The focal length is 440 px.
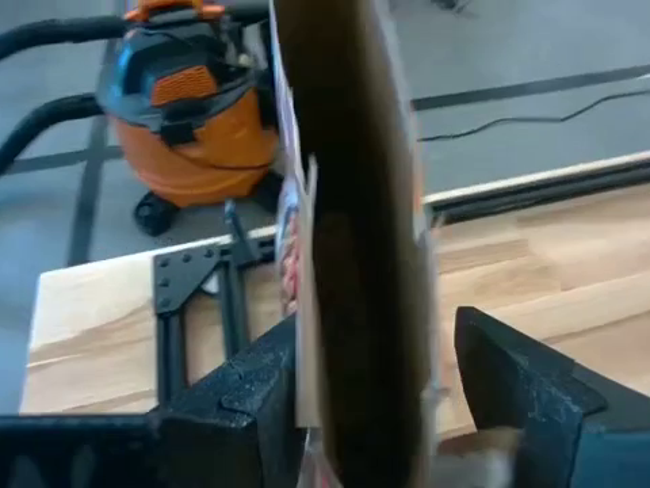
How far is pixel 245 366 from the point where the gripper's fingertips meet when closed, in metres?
0.046

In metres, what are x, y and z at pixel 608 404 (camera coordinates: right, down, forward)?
(0.039, 0.022, 0.058)

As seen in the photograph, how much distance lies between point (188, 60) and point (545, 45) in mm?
1603

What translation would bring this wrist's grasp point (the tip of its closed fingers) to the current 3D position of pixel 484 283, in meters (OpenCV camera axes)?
(0.133, 0.017, 0.293)

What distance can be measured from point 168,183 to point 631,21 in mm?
2190

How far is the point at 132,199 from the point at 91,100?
1.286 ft

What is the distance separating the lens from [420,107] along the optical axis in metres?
1.759

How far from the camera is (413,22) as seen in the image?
2077mm

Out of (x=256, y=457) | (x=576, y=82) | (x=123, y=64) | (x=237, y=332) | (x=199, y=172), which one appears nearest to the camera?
(x=256, y=457)

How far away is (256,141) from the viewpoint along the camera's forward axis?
4.433ft

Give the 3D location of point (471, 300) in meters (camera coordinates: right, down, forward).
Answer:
(0.134, 0.051, 0.393)

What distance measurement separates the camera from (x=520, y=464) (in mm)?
72

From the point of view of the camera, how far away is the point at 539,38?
6.400 feet

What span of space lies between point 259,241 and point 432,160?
51.41 inches

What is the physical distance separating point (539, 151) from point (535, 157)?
3.9cm

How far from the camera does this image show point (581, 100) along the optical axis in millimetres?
1720

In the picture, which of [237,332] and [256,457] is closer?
[256,457]

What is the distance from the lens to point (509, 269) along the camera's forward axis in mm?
408

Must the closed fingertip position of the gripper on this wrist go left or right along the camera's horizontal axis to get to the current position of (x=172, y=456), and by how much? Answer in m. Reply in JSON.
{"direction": "left", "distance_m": 0.028}

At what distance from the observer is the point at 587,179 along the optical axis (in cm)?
44.7

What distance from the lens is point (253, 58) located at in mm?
1314

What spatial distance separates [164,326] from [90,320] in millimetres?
82

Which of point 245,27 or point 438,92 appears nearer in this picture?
point 245,27

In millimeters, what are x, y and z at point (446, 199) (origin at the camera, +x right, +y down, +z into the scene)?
(124, -45, 443)

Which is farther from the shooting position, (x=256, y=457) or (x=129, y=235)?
(x=129, y=235)

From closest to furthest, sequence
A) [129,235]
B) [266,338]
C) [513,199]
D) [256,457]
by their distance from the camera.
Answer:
[256,457], [266,338], [513,199], [129,235]

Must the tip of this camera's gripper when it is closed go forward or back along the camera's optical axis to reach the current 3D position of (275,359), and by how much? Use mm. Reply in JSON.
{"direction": "back", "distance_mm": 33}
